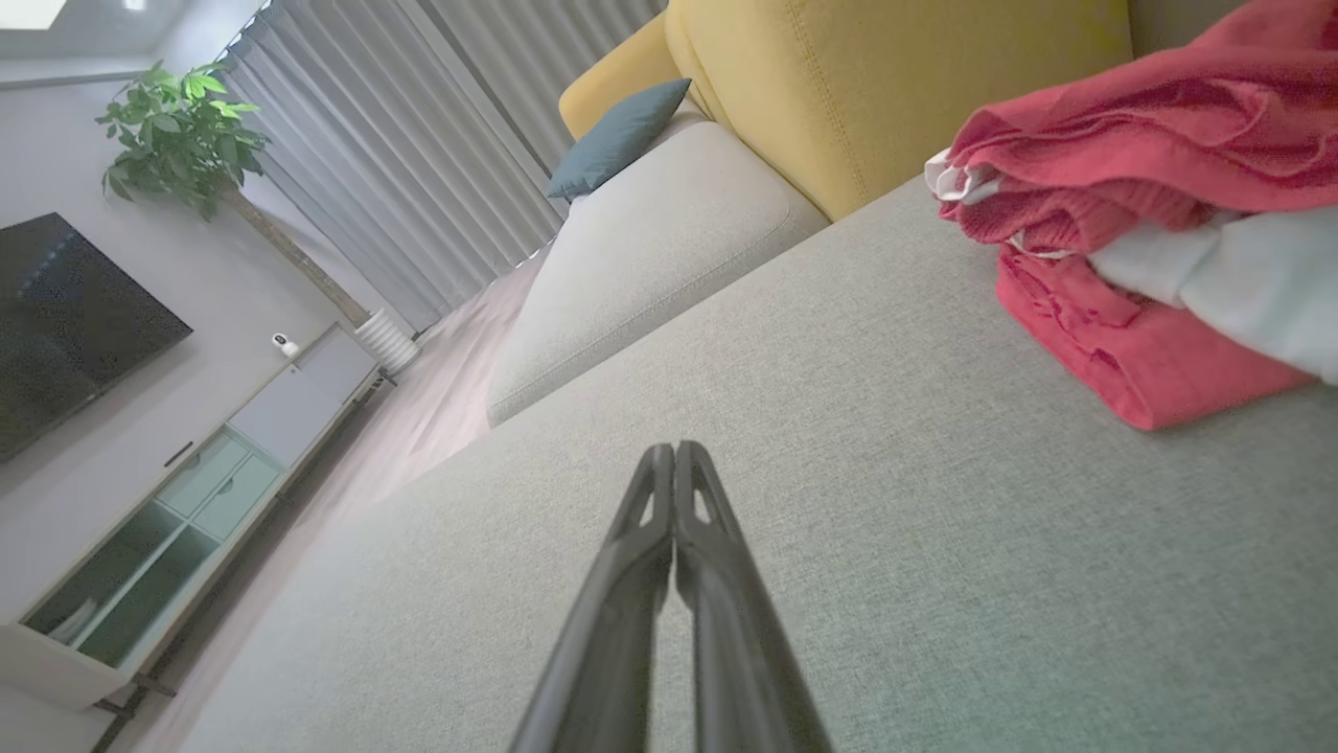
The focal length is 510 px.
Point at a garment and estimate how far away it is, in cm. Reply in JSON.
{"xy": [1168, 372], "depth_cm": 17.0}
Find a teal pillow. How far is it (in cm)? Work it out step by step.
Location: (633, 121)
Endpoints: (562, 197), (675, 80)
Size in pixels = √((675 − 562)² + (197 − 80)²) = 163 px
Real size ≈ 52.5 cm
Depth = focal length × real size ÷ size in pixels = 510 × 52.5 ÷ 163 = 164.3 cm
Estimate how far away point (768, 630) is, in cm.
6.4
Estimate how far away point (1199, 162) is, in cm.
13.6
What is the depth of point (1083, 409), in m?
0.193
